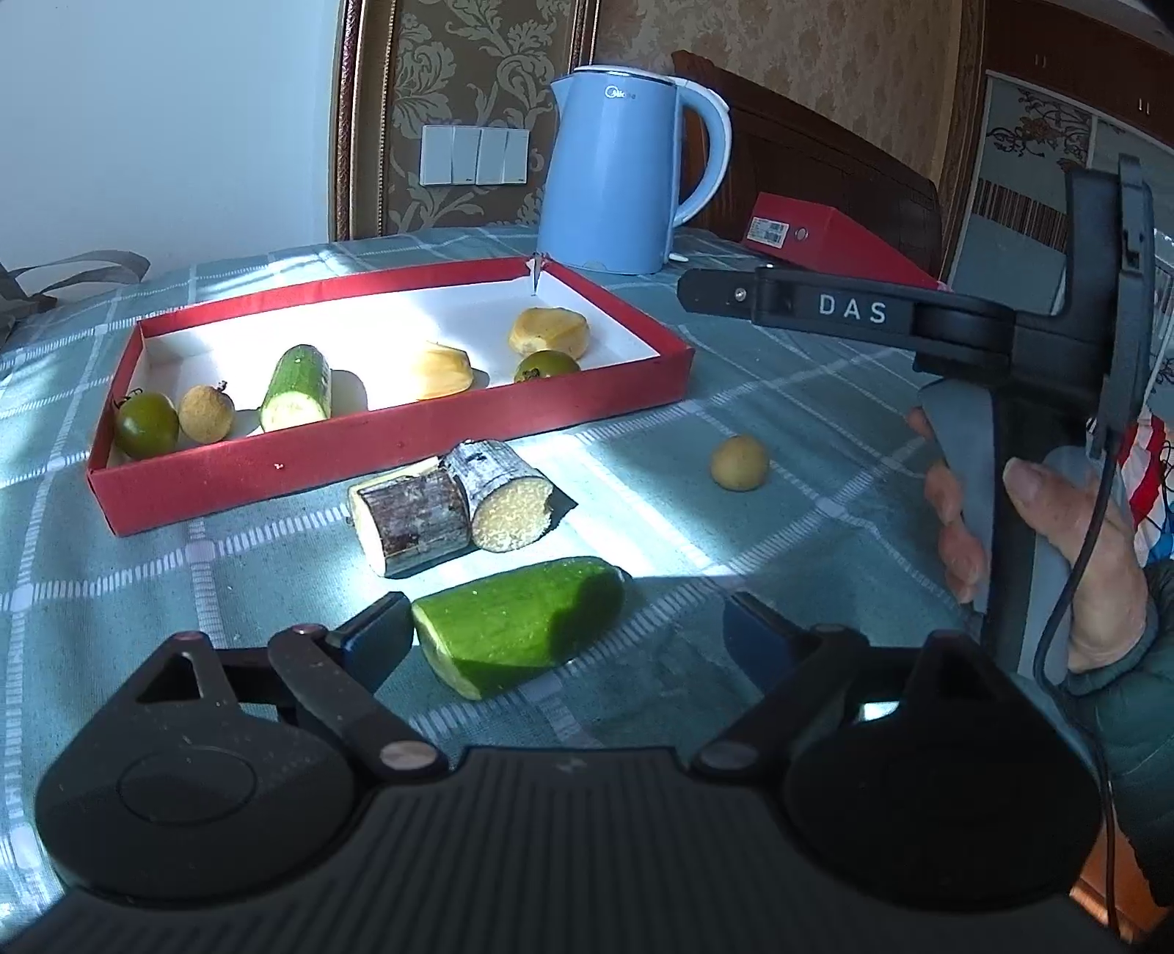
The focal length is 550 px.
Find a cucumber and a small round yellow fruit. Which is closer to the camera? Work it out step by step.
Cucumber: at (491, 634), depth ≈ 13.9 cm
Small round yellow fruit: at (739, 465), depth ≈ 25.1 cm
Depths: 13.9 < 25.1
Answer: cucumber
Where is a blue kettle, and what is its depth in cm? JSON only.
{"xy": [613, 207], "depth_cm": 53.3}
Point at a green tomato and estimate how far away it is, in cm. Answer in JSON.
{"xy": [144, 422], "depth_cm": 19.5}
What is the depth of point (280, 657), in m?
0.081
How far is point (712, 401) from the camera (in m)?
0.335
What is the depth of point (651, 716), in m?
0.153
